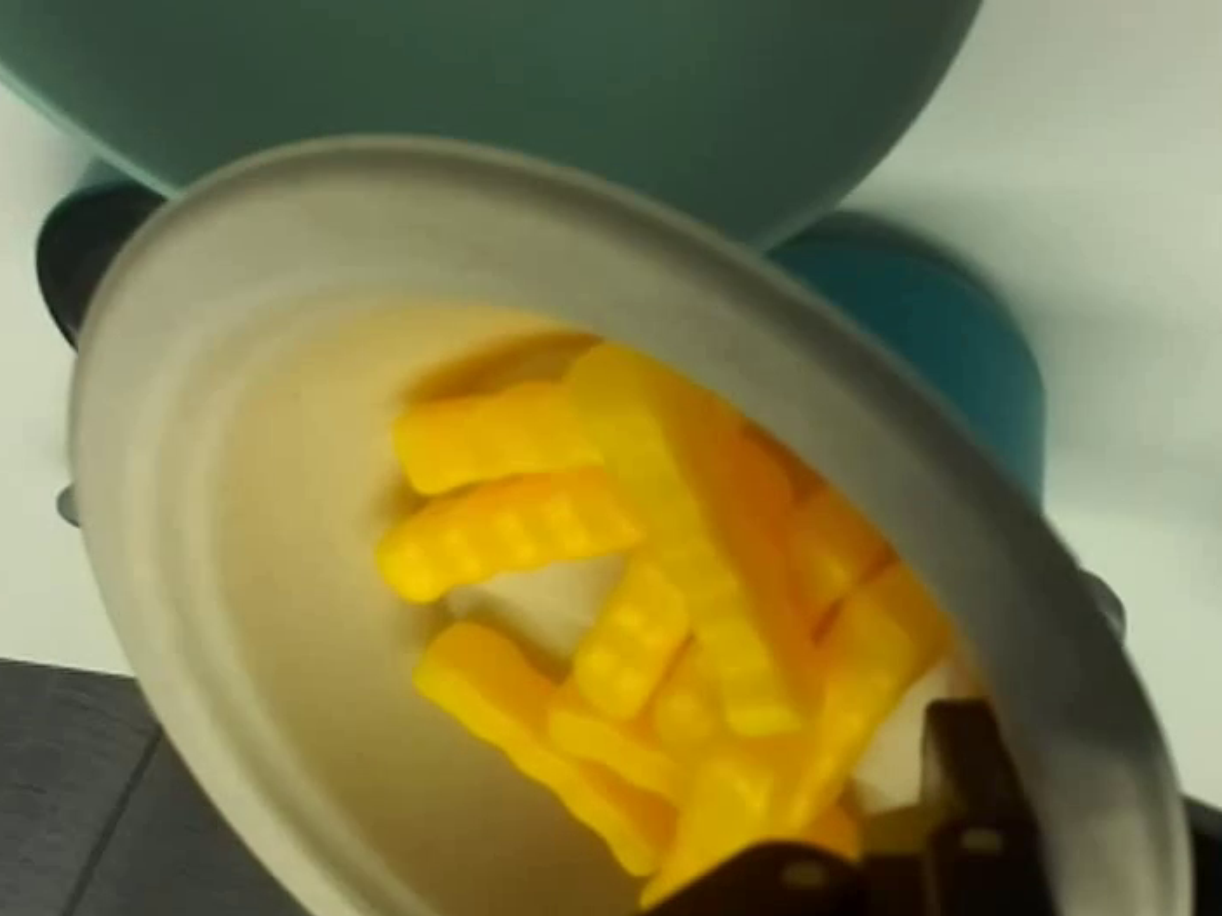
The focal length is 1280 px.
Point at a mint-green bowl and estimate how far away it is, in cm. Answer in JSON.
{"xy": [725, 101], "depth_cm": 23.3}
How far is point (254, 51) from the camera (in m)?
0.228
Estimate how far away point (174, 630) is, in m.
0.204
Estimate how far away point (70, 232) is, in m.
0.329
